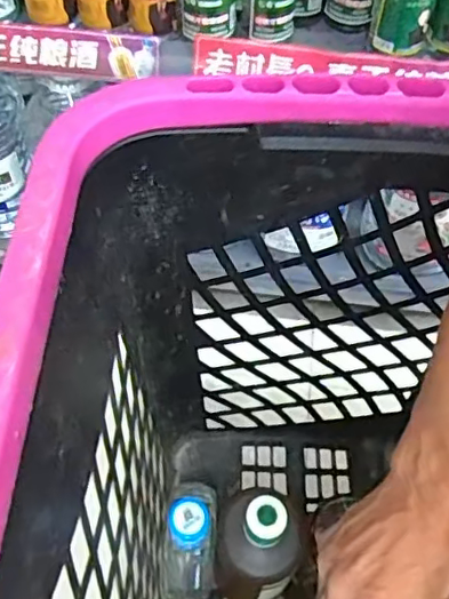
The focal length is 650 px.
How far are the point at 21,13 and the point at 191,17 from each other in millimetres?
217

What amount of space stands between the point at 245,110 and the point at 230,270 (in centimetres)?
15.2

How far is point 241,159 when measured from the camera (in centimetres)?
41.9

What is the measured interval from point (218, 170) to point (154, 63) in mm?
383

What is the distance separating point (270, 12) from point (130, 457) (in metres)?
0.505

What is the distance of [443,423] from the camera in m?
0.363

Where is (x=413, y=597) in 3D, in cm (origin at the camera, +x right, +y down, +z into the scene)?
(10.2, 15.9, 37.6)

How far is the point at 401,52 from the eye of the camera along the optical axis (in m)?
0.719

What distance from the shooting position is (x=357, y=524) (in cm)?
41.0

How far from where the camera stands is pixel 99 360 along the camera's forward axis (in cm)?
43.9

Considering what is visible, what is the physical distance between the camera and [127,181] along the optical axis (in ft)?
1.357

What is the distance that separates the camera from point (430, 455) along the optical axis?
1.239 ft

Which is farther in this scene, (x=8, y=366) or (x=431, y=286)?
(x=431, y=286)

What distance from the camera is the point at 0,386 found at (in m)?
0.279

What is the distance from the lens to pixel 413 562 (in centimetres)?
37.9

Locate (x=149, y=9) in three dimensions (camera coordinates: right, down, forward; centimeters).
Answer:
(-8.6, -33.2, 71.5)

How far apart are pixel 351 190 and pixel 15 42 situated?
0.519 m

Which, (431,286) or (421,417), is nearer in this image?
(421,417)

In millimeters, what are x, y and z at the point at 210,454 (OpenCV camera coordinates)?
(-15, 163, 722)

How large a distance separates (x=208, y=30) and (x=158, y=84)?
39.8 cm

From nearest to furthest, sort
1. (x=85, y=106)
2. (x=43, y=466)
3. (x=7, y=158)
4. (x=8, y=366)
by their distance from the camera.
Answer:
(x=8, y=366) → (x=43, y=466) → (x=85, y=106) → (x=7, y=158)

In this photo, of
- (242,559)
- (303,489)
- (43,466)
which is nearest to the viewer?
(43,466)

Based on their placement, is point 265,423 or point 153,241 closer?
point 153,241
